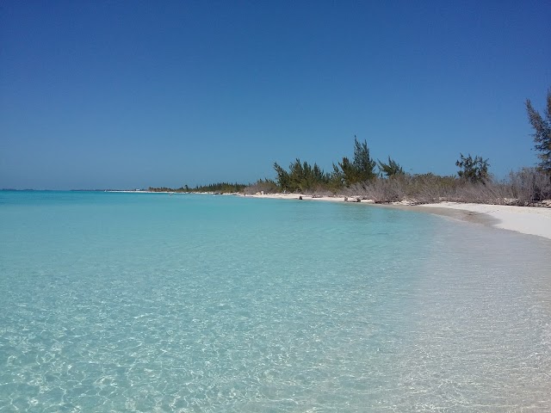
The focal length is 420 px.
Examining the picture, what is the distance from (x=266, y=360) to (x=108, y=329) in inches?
57.3

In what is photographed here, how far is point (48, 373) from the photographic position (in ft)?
8.65

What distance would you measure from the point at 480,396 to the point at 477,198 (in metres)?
23.5

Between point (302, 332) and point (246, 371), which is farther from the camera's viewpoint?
point (302, 332)

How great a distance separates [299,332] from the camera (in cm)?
337

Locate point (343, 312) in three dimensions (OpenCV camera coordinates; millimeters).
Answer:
(631, 980, 3867)

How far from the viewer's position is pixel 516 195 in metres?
20.2

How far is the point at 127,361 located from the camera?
2811 mm

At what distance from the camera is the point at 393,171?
39.4m

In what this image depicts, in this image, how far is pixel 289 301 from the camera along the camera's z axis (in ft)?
14.1

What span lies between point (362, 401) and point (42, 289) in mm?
4081

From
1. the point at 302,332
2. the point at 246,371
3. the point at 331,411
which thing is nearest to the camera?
the point at 331,411

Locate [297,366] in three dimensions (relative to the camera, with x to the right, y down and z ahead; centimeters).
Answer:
(14, 104, 272)

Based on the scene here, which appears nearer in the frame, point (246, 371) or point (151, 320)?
point (246, 371)

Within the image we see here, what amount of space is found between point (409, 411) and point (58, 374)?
2.10m

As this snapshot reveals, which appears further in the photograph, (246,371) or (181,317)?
(181,317)

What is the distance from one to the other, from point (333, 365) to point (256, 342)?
669 mm

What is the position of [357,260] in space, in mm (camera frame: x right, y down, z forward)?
(1322, 865, 6750)

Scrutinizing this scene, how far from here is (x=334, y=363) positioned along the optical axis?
2.76m

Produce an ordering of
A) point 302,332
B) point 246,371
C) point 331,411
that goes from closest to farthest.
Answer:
point 331,411 → point 246,371 → point 302,332

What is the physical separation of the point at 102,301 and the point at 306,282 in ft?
7.61

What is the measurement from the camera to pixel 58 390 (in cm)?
243

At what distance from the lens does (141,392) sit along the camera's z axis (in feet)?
7.89
